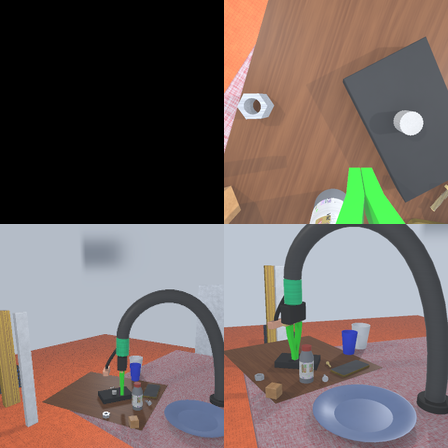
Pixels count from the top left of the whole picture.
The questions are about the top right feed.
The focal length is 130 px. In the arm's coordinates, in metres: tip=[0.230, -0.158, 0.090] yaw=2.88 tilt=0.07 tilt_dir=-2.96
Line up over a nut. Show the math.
Nut: pixel (249, 108)
Where the gripper would land: (354, 151)
Gap right in the image ≈ -0.113 m
Gap up in the image ≈ 0.054 m
Image right, in the arm's axes = (cos(yaw), sin(yaw)) = (cos(2.88), sin(2.88)) = (-0.966, 0.259)
Image up, in the arm's axes = (-sin(yaw), cos(yaw)) = (-0.259, -0.966)
Move = gap right × image right + gap up × image up = -0.113 × (-0.966, 0.259) + 0.054 × (-0.259, -0.966) = (0.095, -0.081) m
New position = tip + move = (0.230, -0.158) + (0.095, -0.081) = (0.325, -0.239) m
Length of the move = √(0.095² + (-0.081)²) = 0.125 m
Lined up to begin with (within 0.02 m)? 0.125 ≥ 0.02, so no
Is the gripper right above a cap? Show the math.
Cap: pixel (408, 122)
Where the gripper would land: (354, 151)
Gap right in the image ≈ 0.046 m
Gap up in the image ≈ 0.041 m
Image right, in the arm's axes = (cos(yaw), sin(yaw)) = (cos(2.88), sin(2.88)) = (-0.966, 0.259)
Image up, in the arm's axes = (-sin(yaw), cos(yaw)) = (-0.259, -0.966)
Move = gap right × image right + gap up × image up = 0.046 × (-0.966, 0.259) + 0.041 × (-0.259, -0.966) = (-0.055, -0.028) m
New position = tip + move = (0.230, -0.158) + (-0.055, -0.028) = (0.175, -0.186) m
Length of the move = √((-0.055)² + (-0.028)²) = 0.062 m
Lined up (within 0.02 m)? 0.062 ≥ 0.02, so no
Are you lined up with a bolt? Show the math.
Bolt: pixel (442, 198)
Where the gripper would land: (354, 151)
Gap right in the image ≈ 0.109 m
Gap up in the image ≈ -0.061 m
Image right, in the arm's axes = (cos(yaw), sin(yaw)) = (cos(2.88), sin(2.88)) = (-0.966, 0.259)
Image up, in the arm's axes = (-sin(yaw), cos(yaw)) = (-0.259, -0.966)
Move = gap right × image right + gap up × image up = 0.109 × (-0.966, 0.259) + (-0.061) × (-0.259, -0.966) = (-0.089, 0.087) m
New position = tip + move = (0.230, -0.158) + (-0.089, 0.087) = (0.141, -0.071) m
Length of the move = √((-0.089)² + 0.087²) = 0.124 m
Lined up (within 0.02 m)? 0.124 ≥ 0.02, so no
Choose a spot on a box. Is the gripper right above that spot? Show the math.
Box: pixel (422, 95)
Where the gripper would land: (354, 151)
Gap right in the image ≈ 0.066 m
Gap up in the image ≈ 0.065 m
Image right, in the arm's axes = (cos(yaw), sin(yaw)) = (cos(2.88), sin(2.88)) = (-0.966, 0.259)
Image up, in the arm's axes = (-sin(yaw), cos(yaw)) = (-0.259, -0.966)
Move = gap right × image right + gap up × image up = 0.066 × (-0.966, 0.259) + 0.065 × (-0.259, -0.966) = (-0.081, -0.046) m
New position = tip + move = (0.230, -0.158) + (-0.081, -0.046) = (0.149, -0.204) m
Length of the move = √((-0.081)² + (-0.046)²) = 0.093 m
Lined up (within 0.02 m)? 0.093 ≥ 0.02, so no
